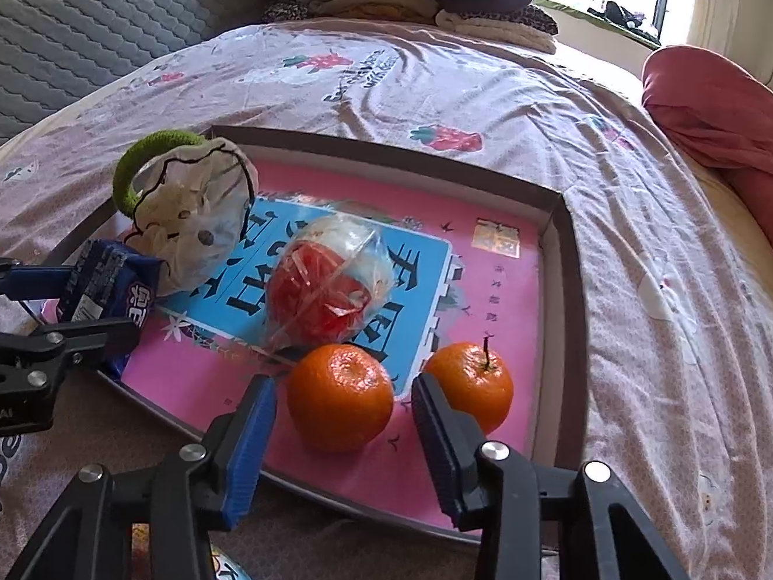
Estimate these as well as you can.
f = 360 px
Suppose the orange near [338, 392] leans over sideways onto the blue snack packet near [115, 281]. Which side of the orange near [338, 392] should be propped, left or right, camera's view?
left
Would a line sliding down from the top of the photo reach the orange near [338, 392] before the blue snack packet near [115, 281]?
no
